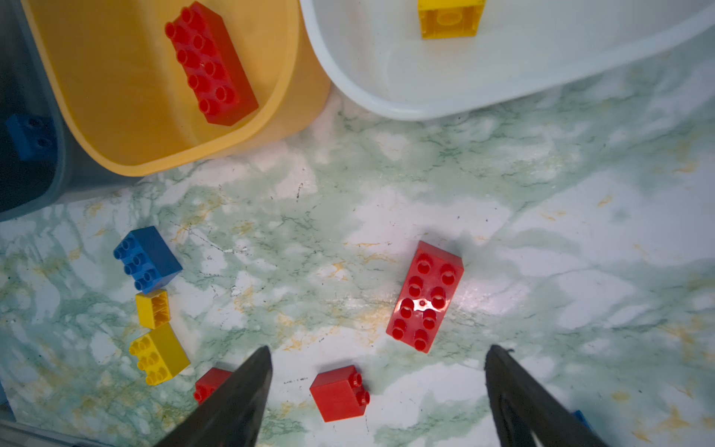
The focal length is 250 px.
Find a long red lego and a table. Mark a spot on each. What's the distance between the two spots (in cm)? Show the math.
Long red lego: pixel (425, 296), depth ≈ 16.5 cm
Table: pixel (542, 251), depth ≈ 16.0 cm
Difference across the image ≈ 7.8 cm
Depth difference = 16.5 − 16.0 = 0.5 cm
Distance = √(difference across the image² + depth difference²) = √(7.8² + 0.5²) = 7.8 cm
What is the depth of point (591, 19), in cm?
13.1
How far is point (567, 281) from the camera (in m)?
0.16
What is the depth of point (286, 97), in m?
0.12
